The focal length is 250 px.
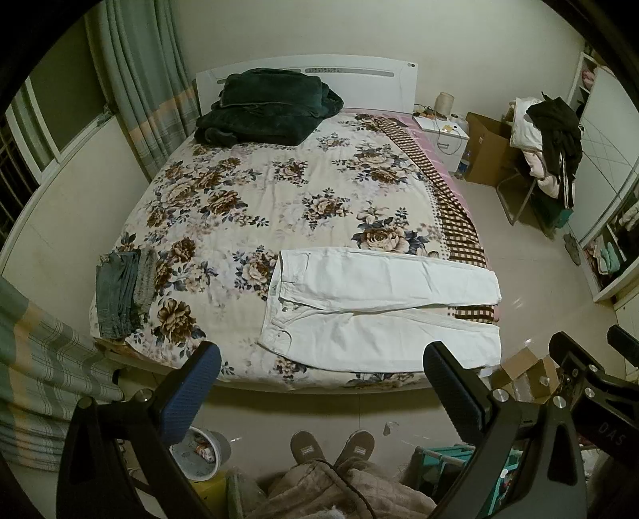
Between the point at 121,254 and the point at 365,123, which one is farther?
the point at 365,123

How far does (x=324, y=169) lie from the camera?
3.837ft

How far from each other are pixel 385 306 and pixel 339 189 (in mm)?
590

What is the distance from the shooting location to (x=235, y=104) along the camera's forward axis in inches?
48.27

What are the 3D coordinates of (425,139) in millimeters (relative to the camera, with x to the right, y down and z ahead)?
(679, -941, 1452)

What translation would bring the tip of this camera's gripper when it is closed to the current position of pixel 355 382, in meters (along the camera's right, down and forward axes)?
(0.083, 0.313, 0.585)

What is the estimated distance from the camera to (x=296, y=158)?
4.003 ft

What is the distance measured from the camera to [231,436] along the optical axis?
91.3 cm

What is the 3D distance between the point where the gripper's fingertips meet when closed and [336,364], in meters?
0.632

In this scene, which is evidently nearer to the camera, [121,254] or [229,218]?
[121,254]

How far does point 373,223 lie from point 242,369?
2.384 ft

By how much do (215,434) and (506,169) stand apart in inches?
119.17

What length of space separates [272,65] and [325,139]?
92.5 cm

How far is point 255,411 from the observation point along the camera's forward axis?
0.996 meters

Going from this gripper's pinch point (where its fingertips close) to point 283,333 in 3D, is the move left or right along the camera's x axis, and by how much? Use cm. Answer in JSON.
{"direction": "left", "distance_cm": 14.3}

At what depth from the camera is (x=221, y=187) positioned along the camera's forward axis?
1086 millimetres

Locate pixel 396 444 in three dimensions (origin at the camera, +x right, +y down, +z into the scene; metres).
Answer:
(0.326, 0.835, 0.939)

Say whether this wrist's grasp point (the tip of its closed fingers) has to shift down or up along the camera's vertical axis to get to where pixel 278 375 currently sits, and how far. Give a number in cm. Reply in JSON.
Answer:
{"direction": "down", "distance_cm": 28.2}

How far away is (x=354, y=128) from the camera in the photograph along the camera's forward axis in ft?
4.770

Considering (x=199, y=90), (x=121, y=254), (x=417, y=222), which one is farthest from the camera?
(x=199, y=90)

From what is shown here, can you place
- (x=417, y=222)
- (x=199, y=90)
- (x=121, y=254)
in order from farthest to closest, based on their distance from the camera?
(x=199, y=90) → (x=417, y=222) → (x=121, y=254)

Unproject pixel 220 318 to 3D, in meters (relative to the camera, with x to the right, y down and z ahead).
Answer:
(-0.363, 0.156, 0.754)

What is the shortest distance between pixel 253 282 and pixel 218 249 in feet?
0.740

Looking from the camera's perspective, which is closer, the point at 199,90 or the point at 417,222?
the point at 417,222

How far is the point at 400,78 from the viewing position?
149.9 cm

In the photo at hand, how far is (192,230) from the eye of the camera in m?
0.933

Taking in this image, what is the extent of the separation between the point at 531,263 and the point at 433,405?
152.2 cm
